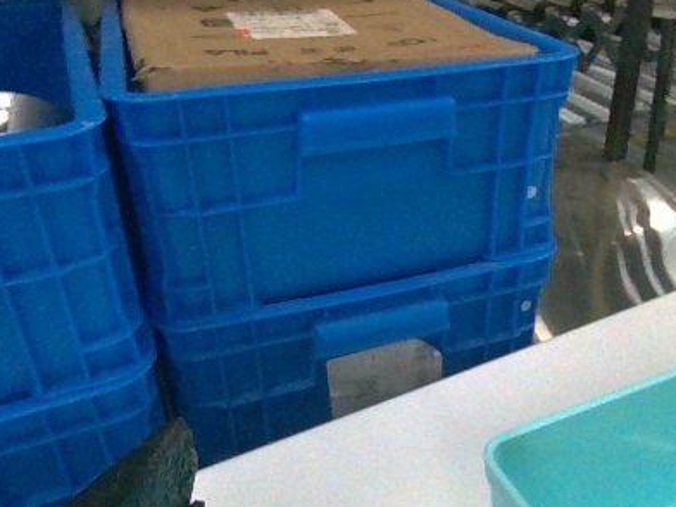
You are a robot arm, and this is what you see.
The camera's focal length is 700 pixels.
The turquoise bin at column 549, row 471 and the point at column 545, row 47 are 0.33 m apart.
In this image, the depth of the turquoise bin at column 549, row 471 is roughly 0.32 m.
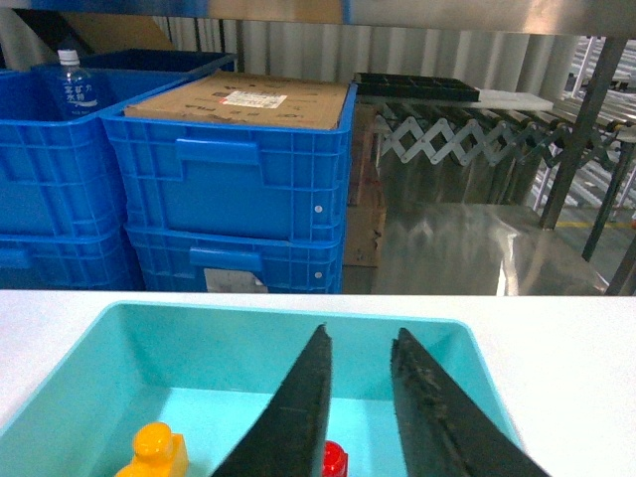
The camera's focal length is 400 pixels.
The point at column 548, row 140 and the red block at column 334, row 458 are 1.48 m apart.
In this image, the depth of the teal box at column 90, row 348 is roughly 0.31 m.
